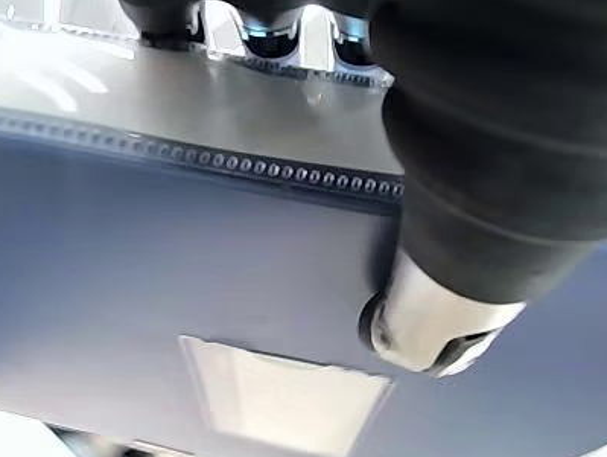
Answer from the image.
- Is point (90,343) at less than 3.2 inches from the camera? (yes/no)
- No.
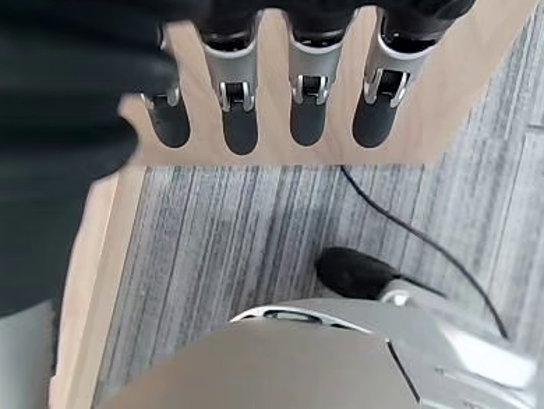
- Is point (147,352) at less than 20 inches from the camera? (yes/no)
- No.
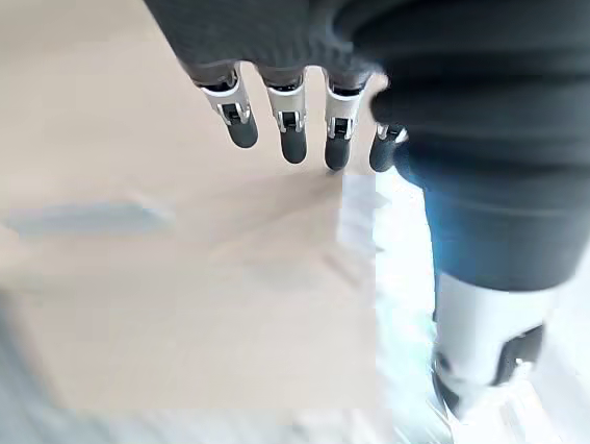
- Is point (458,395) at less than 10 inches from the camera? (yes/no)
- Yes.
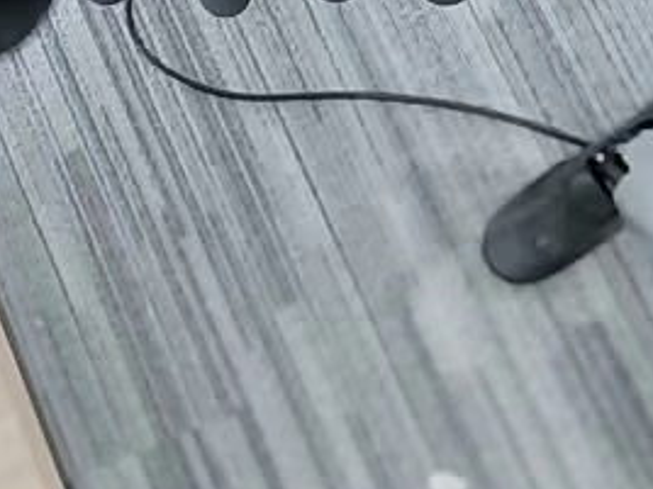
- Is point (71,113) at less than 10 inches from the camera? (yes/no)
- No.
